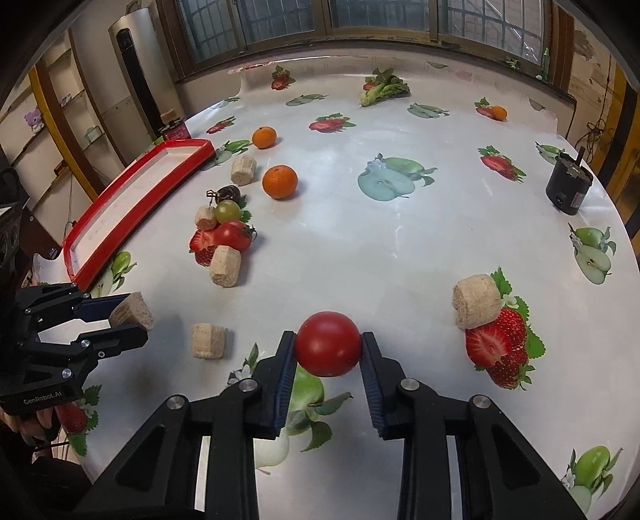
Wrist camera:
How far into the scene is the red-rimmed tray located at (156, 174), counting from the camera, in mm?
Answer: Depth: 348mm.
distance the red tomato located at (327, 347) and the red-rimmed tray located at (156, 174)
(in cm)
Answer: Roughly 45.6cm in a straight line.
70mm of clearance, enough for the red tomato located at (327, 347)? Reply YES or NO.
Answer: YES
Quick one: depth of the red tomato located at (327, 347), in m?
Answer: The depth is 0.104m.
